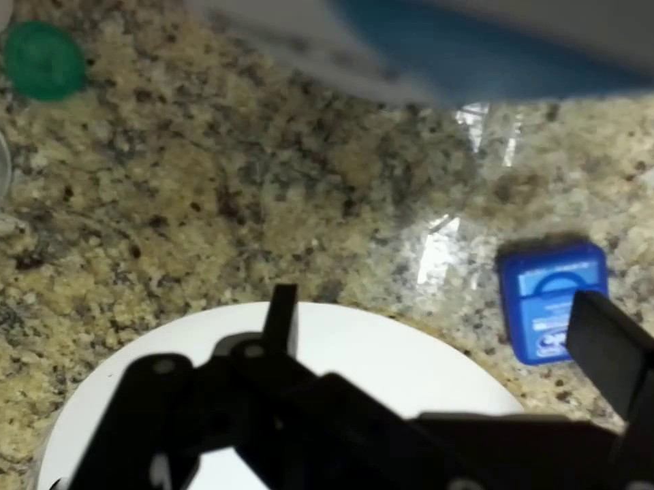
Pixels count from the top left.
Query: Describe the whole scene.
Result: A speckled tan and grey stone countertop is seen from above, with a black gripper over a round white surface at the bottom. A small blue container sits on the right, and a round green object is at the upper left. A blurry white and blue object fills part of the top edge.
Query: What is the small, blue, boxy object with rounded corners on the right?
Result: A dental floss container
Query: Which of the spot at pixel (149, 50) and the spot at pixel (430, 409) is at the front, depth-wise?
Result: spot at pixel (149, 50)
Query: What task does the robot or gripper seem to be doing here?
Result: Possibly picking up or placing a small item
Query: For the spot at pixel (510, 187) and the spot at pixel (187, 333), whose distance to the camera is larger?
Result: spot at pixel (187, 333)
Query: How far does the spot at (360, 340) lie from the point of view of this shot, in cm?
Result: 24.1
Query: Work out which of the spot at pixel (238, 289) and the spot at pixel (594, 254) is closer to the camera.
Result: spot at pixel (594, 254)
